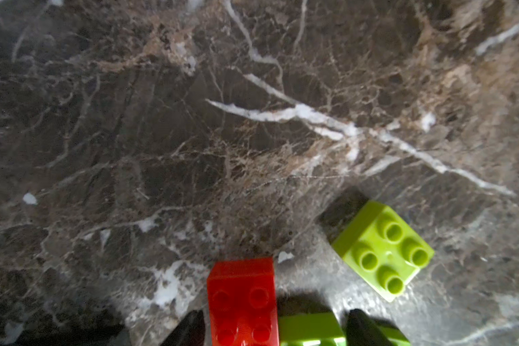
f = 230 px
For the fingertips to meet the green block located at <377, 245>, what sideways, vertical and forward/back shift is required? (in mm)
49 right; 20 up; 21 forward
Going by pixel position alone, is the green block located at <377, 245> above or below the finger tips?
above
